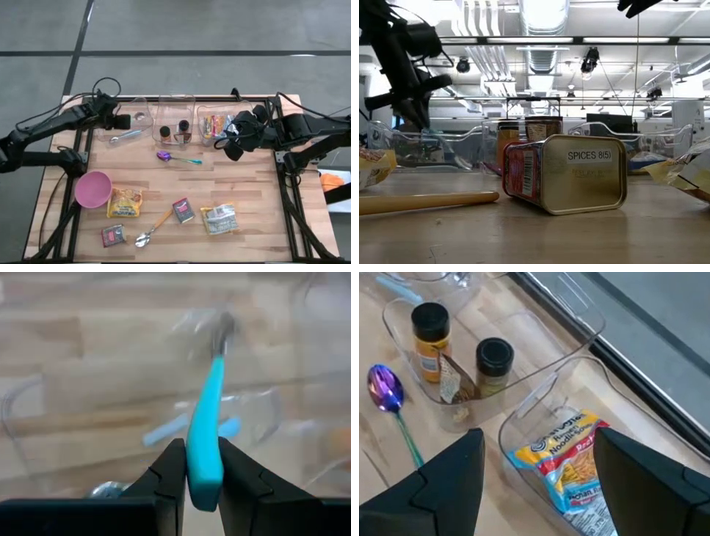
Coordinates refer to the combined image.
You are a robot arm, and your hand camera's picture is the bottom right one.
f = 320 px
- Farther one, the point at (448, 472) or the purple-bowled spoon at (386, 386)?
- the purple-bowled spoon at (386, 386)
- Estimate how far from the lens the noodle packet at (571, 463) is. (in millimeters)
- roughly 367 millimeters
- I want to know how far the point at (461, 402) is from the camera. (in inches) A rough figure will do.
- roughly 15 inches
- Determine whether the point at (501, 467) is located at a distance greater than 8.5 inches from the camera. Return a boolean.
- true
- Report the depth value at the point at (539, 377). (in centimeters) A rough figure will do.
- roughly 49 centimeters
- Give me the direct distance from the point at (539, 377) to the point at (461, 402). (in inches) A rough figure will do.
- roughly 6 inches
